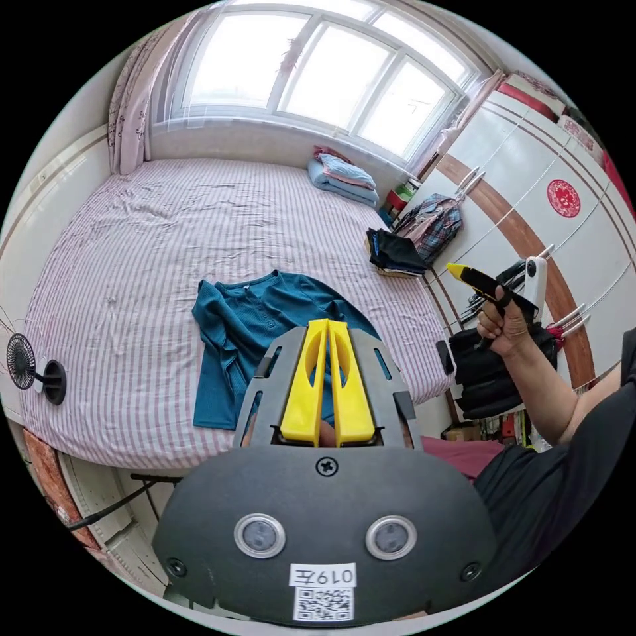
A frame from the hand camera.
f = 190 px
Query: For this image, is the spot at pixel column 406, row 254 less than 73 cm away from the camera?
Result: no
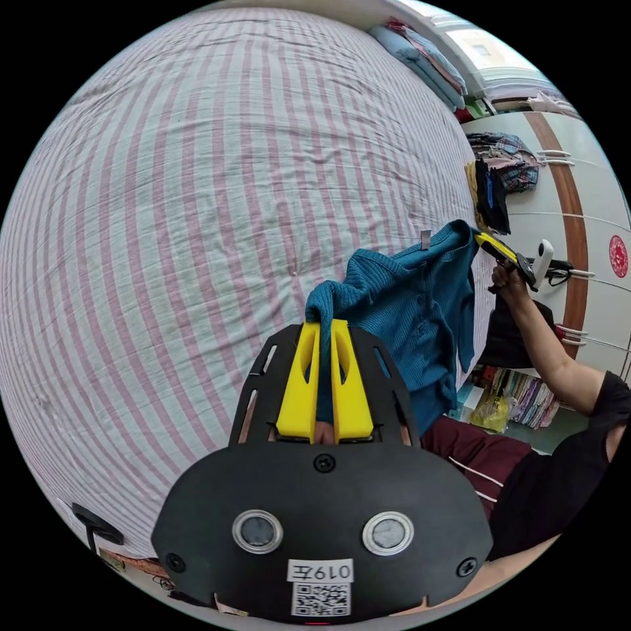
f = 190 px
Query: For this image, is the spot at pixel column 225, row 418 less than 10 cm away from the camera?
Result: no
